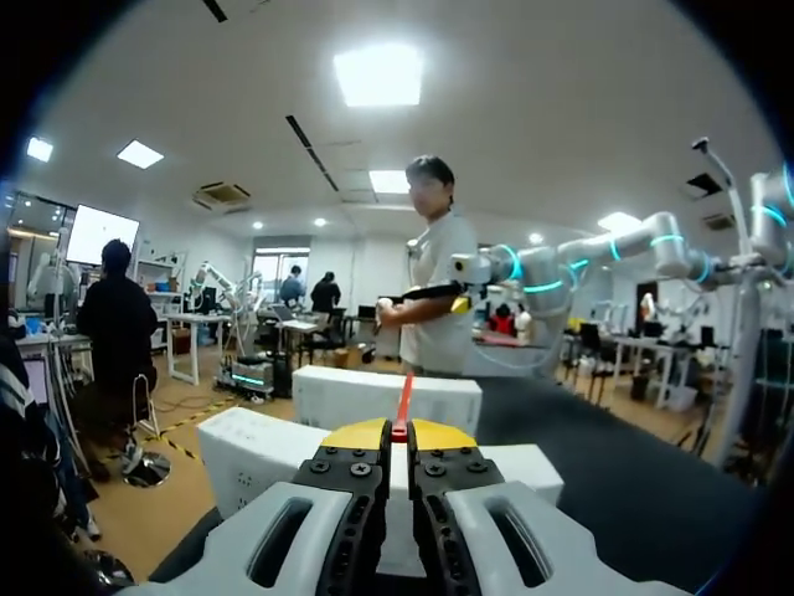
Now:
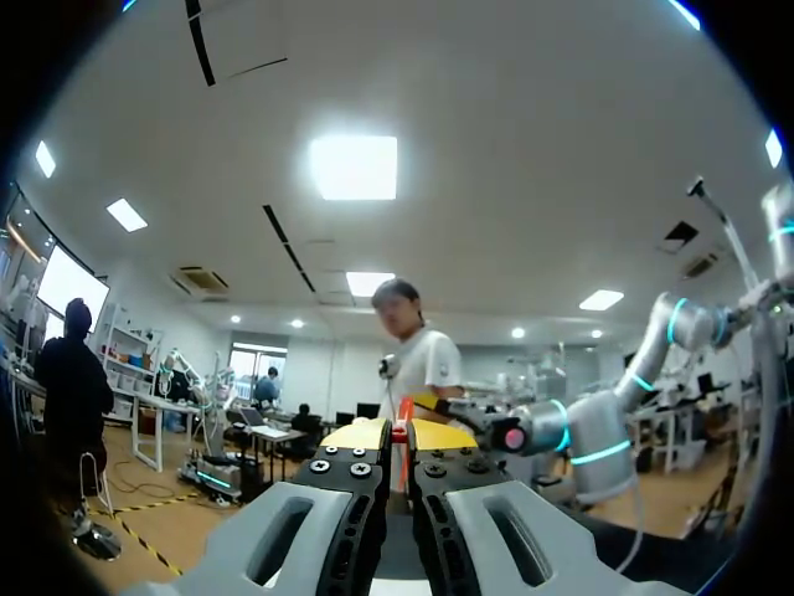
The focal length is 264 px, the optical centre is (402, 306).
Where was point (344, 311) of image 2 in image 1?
[366, 207]
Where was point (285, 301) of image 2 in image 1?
[308, 202]
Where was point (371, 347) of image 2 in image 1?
[392, 240]
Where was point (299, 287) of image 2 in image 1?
[322, 187]
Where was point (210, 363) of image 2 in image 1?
[236, 270]
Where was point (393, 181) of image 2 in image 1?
[417, 86]
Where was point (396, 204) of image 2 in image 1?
[419, 109]
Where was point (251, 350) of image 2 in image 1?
[274, 254]
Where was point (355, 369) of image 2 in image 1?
[376, 262]
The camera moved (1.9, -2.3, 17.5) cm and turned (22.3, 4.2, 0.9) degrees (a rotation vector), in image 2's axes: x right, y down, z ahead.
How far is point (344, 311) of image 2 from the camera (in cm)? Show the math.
In image 1: (366, 207)
Lens distortion: small
With the camera's turn undone = (366, 207) rotated by (-22.3, -4.2, -0.9) degrees = (348, 314)
Shift in x = 348 − 344 = 4 px, too small to triangulate
Estimated depth ≈ 392.9 cm
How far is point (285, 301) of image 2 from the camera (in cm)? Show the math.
In image 1: (308, 202)
Lens distortion: too large to triangulate
Estimated depth ≈ 386.4 cm
